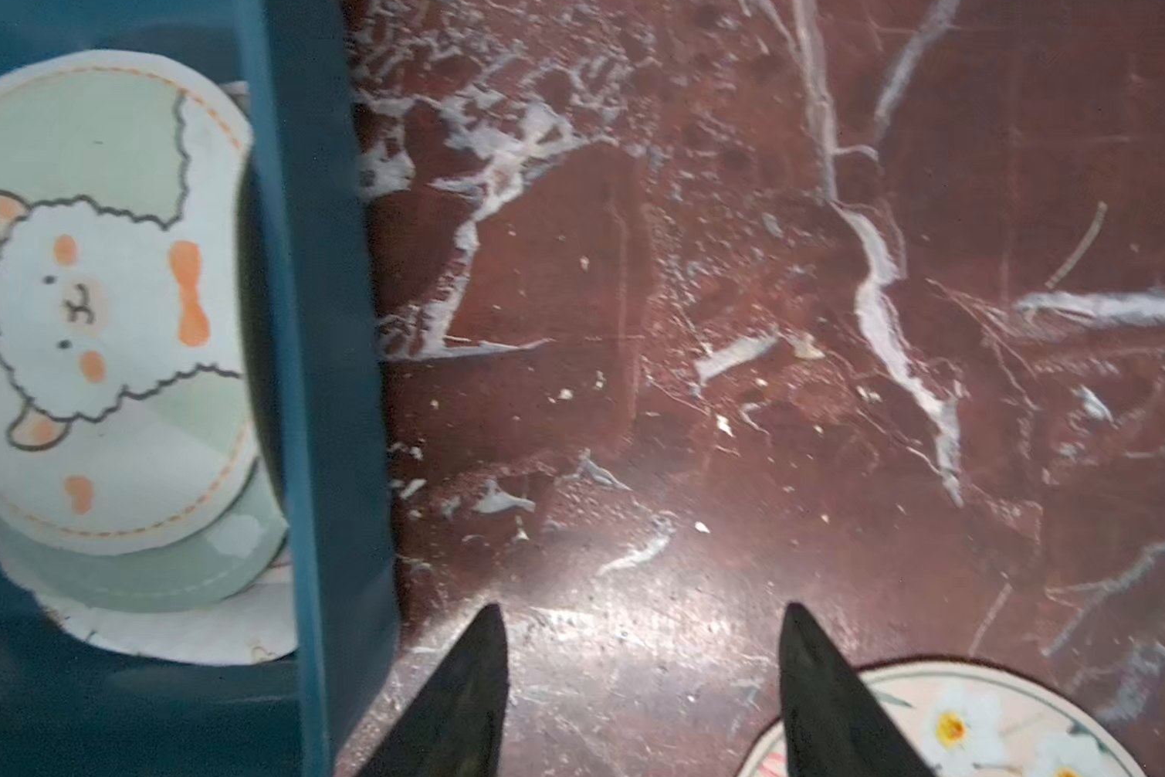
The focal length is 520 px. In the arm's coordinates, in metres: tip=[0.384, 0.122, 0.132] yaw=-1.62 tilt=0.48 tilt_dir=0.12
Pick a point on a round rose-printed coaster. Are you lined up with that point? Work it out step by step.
Round rose-printed coaster: at (1009, 741)
Going straight down, the gripper lands at: (666, 470)
Error right in the image ≈ 0.134 m
Error up in the image ≈ -0.095 m
Image right, in the arm's axes = (cos(yaw), sin(yaw)) = (cos(-1.62), sin(-1.62)) = (-0.049, -0.999)
Image up, in the arm's axes = (-sin(yaw), cos(yaw)) = (0.999, -0.049)
Move = error right × image right + error up × image up = 0.134 × (-0.049, -0.999) + (-0.095) × (0.999, -0.049) = (-0.101, -0.129) m
New position = tip + move = (0.384, 0.122) + (-0.101, -0.129) = (0.283, -0.007) m
Distance to move = √((-0.101)² + (-0.129)²) = 0.164 m
Lined up (within 0.02 m)? 0.164 ≥ 0.02, so no
